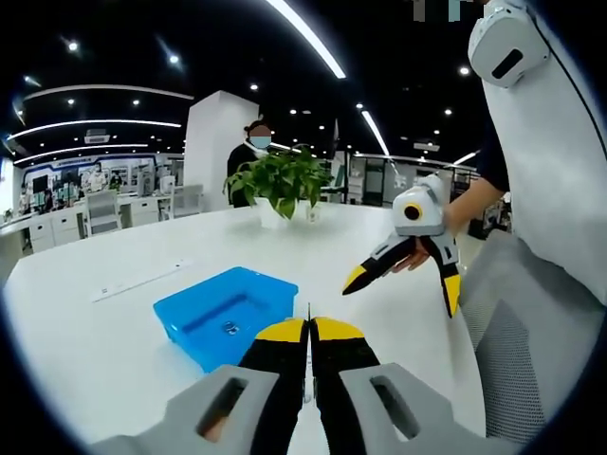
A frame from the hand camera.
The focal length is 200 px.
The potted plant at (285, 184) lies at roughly 0.686 metres from the camera.
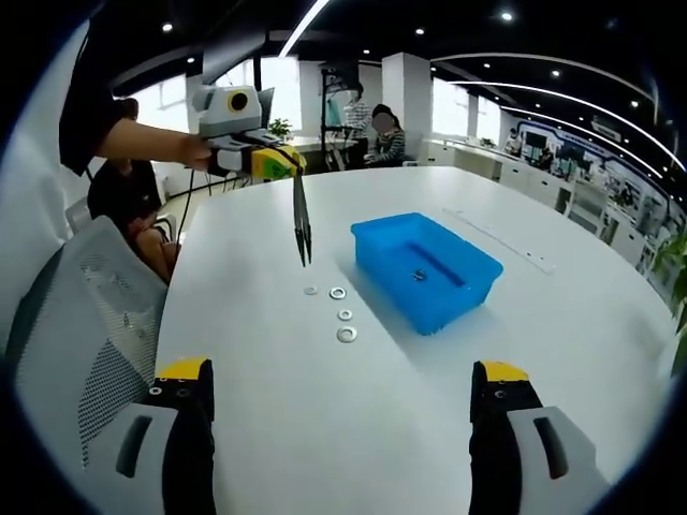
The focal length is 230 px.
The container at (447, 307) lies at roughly 0.183 metres from the camera.
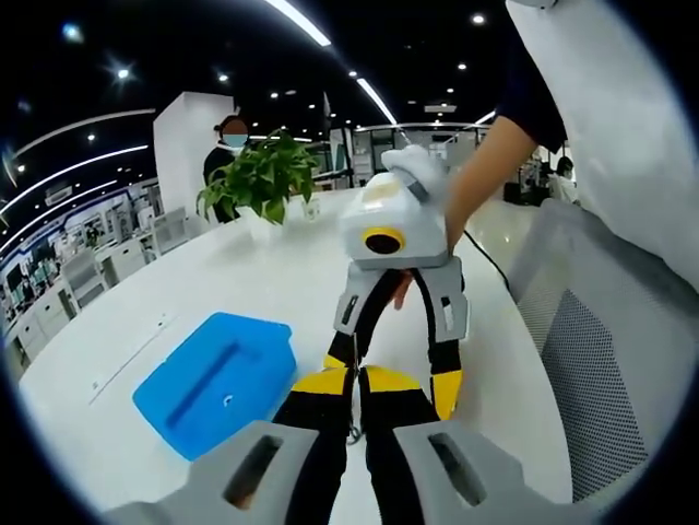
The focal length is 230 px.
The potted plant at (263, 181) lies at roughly 0.562 metres from the camera.
